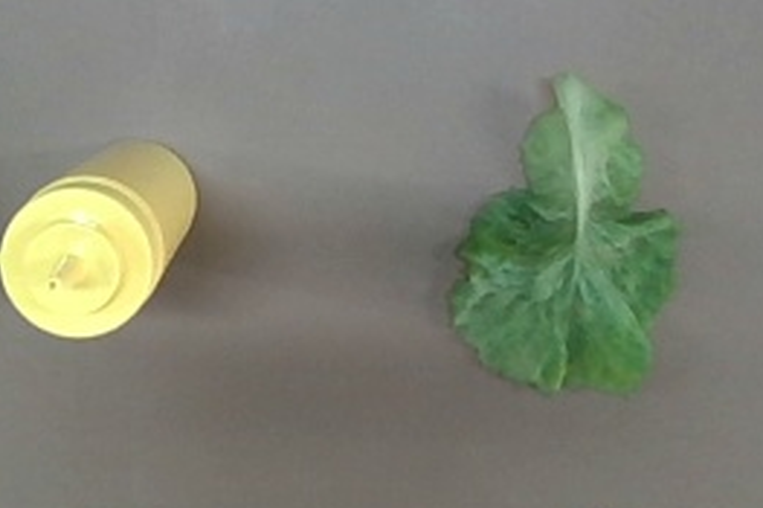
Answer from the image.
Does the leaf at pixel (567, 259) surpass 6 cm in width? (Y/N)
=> Y.
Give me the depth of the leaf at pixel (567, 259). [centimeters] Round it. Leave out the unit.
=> 59
